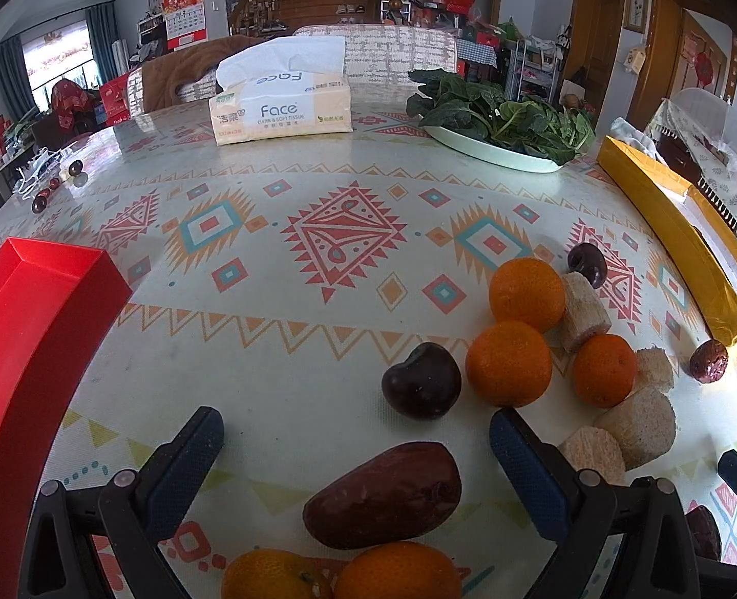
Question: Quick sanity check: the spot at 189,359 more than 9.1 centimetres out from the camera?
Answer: Yep

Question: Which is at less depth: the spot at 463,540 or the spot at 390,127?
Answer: The spot at 463,540

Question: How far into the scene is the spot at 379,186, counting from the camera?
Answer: 21.7 centimetres

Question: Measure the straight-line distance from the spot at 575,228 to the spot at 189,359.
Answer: 26.8 centimetres

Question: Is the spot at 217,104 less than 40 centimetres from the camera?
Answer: Yep

